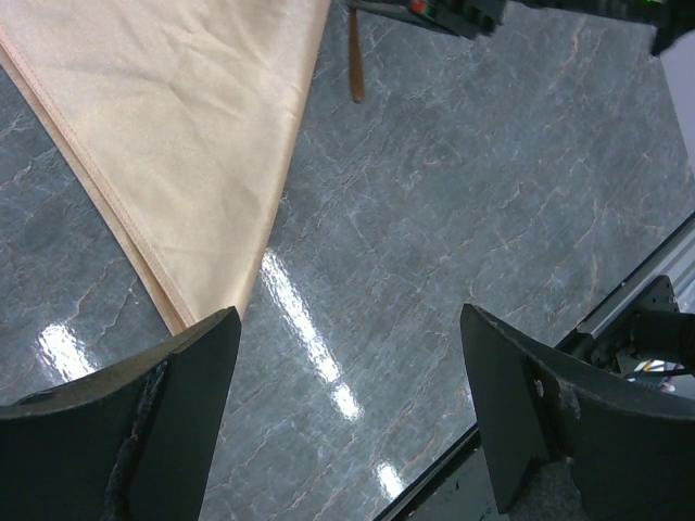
Check whether the napkin @ 185,130 lies right of the TCP. -> No
How much distance separates the camera from the napkin @ 185,130? -> ~11.9 inches
Determine the axial distance between the fingertips and the fork @ 355,60. -> ~11.4 inches
